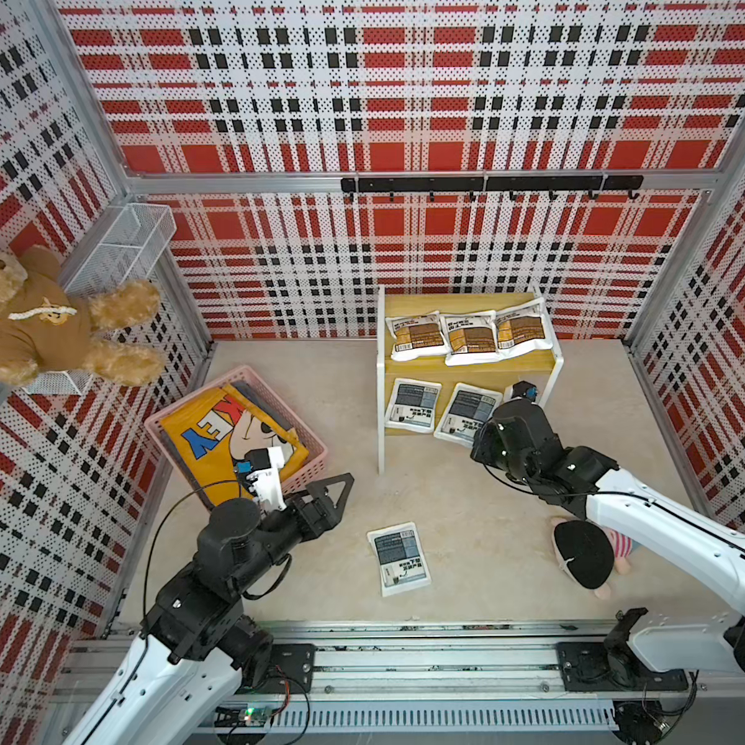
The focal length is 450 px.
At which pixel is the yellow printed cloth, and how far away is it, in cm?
(208, 436), 95.3 cm
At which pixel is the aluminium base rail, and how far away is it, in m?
(554, 676), 0.747 m
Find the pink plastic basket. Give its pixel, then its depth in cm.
(244, 378), 108.9 cm
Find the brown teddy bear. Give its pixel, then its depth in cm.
(23, 313), 55.6 cm
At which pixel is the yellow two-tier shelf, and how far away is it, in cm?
(446, 356), 73.0 cm
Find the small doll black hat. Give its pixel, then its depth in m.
(586, 556), 0.778 m
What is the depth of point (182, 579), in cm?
53.2
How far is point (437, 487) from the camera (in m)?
0.97
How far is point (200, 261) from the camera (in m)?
1.08
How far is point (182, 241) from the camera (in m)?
1.04
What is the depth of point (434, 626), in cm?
81.8
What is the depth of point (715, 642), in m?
0.50
